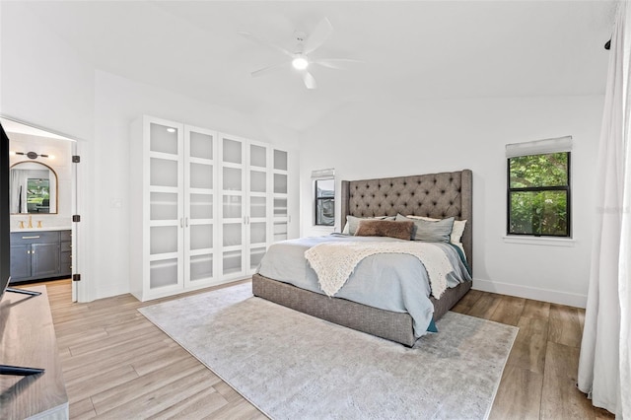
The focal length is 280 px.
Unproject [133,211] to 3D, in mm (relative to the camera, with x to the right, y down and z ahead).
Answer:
(-2352, 19, 3611)

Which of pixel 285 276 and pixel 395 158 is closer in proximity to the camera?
pixel 285 276

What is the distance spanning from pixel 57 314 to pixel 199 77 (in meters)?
3.25

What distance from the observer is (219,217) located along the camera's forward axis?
4.13 m

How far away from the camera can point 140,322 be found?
8.90 ft

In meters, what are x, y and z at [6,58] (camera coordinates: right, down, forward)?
(-2.70, -1.32, 2.44)

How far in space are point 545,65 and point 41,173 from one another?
6698mm

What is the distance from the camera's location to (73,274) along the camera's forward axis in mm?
3336

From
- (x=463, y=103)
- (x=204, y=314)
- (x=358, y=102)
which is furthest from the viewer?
(x=358, y=102)

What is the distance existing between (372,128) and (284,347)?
3.79 meters

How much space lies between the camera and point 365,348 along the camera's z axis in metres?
2.18

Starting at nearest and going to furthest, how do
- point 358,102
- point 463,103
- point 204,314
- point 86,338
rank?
point 86,338, point 204,314, point 463,103, point 358,102

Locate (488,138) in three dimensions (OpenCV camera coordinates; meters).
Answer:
(2.28, -0.94, 3.68)

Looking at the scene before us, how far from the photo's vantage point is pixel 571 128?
3.15 meters

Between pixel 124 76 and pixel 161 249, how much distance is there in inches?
90.8

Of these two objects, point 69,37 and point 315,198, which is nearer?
point 69,37

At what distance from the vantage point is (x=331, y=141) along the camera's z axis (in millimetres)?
5320

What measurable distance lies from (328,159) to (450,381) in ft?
13.7

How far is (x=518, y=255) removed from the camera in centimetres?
349

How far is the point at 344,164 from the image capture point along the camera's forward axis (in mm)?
5148

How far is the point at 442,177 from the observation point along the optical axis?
156 inches

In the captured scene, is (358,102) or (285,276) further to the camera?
(358,102)

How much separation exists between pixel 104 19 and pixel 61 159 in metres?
2.83
